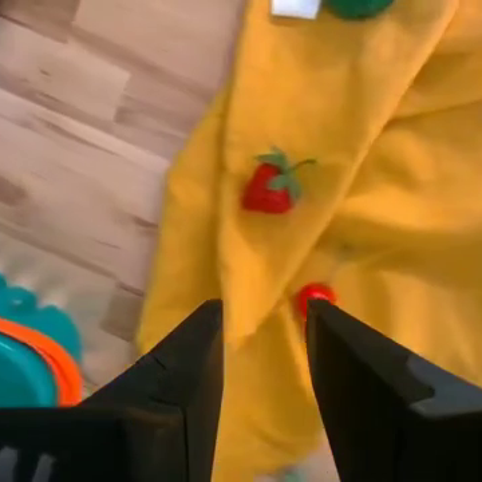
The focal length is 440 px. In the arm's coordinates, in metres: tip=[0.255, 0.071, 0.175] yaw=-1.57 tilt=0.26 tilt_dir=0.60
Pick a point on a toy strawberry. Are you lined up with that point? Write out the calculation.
Toy strawberry: at (272, 189)
Going straight down, the gripper lands at: (286, 233)
Error right in the picture: about -0.008 m
Error up in the picture: about 0.027 m
Picture right, in the arm's axes = (cos(yaw), sin(yaw)) = (cos(-1.57), sin(-1.57)) = (0.001, -1.000)
Picture up, in the arm's axes = (-sin(yaw), cos(yaw)) = (1.000, 0.001)
Move = error right * picture right + error up * picture up = -0.008 * (0.001, -1.000) + 0.027 * (1.000, 0.001) = (0.027, 0.008) m
New position = tip + move = (0.255, 0.071) + (0.027, 0.008) = (0.282, 0.079) m
Distance to move = sqrt(0.027^2 + 0.008^2) = 0.028 m
Lined up (within 0.02 m)? 0.028 >= 0.02, so no
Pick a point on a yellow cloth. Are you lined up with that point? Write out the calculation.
Yellow cloth: at (400, 95)
Going straight down, the gripper lands at: (286, 233)
Error right in the picture: about 0.064 m
Error up in the picture: about 0.081 m
Picture right, in the arm's axes = (cos(yaw), sin(yaw)) = (cos(-1.57), sin(-1.57)) = (0.001, -1.000)
Picture up, in the arm's axes = (-sin(yaw), cos(yaw)) = (1.000, 0.001)
Move = error right * picture right + error up * picture up = 0.064 * (0.001, -1.000) + 0.081 * (1.000, 0.001) = (0.081, -0.064) m
New position = tip + move = (0.255, 0.071) + (0.081, -0.064) = (0.336, 0.007) m
Distance to move = sqrt(0.081^2 + (-0.064)^2) = 0.103 m
Lined up (within 0.02 m)? 0.103 >= 0.02, so no
